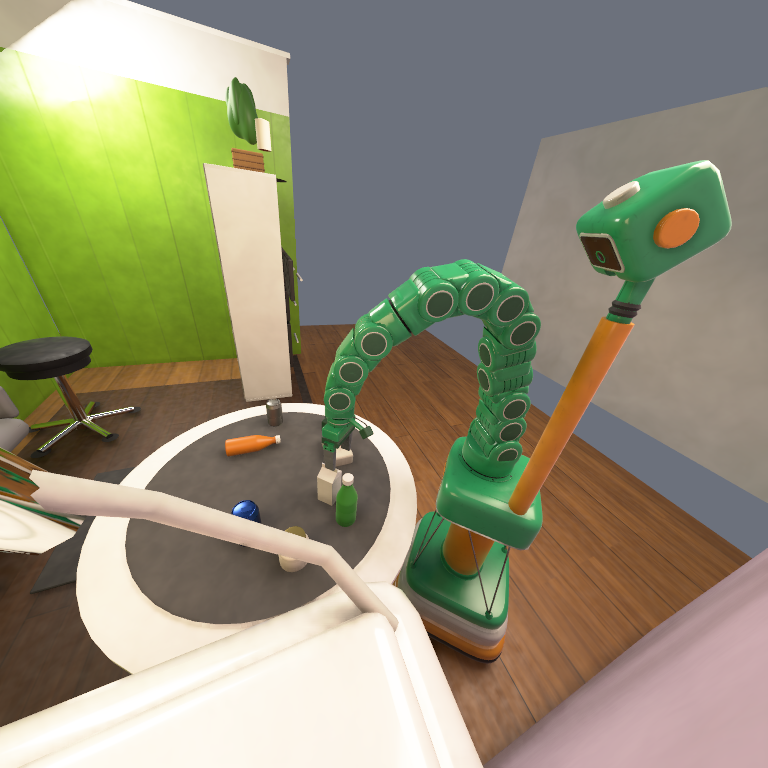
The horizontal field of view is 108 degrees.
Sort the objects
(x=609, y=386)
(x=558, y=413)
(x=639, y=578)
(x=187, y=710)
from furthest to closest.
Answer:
(x=609, y=386) → (x=639, y=578) → (x=558, y=413) → (x=187, y=710)

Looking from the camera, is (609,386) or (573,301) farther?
(573,301)

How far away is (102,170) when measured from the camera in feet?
6.995

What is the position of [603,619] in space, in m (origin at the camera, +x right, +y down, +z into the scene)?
(1.053, 1.129, 1.331)

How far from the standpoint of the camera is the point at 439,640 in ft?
3.724

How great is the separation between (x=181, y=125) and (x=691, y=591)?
14.926 feet

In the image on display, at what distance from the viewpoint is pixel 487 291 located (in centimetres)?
53.7

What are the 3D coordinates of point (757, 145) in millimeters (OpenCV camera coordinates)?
(2649, -1691, 1969)

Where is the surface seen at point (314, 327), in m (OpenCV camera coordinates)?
(-1.088, -0.884, 4.344)

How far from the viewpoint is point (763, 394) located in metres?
2.064

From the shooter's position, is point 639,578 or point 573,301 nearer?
point 639,578

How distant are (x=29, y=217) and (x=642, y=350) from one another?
5.325 metres

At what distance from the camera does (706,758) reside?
11.8 centimetres

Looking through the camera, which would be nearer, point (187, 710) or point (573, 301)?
point (187, 710)

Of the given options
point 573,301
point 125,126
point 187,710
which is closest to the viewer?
point 187,710

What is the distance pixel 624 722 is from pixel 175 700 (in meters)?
0.381

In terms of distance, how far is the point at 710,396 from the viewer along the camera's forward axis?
2314 millimetres

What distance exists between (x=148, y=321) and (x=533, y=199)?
464.7cm

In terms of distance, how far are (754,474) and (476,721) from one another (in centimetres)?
281.8

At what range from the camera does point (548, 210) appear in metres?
3.394

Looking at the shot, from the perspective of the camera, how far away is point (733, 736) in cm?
11.9

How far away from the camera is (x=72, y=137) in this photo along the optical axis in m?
2.002

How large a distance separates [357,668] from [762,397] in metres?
3.390
